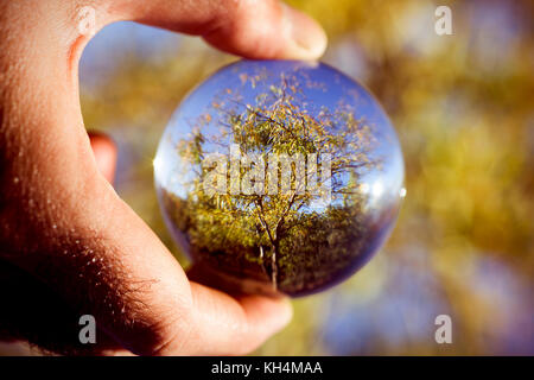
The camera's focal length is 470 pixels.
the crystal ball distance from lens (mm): 105
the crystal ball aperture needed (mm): 59
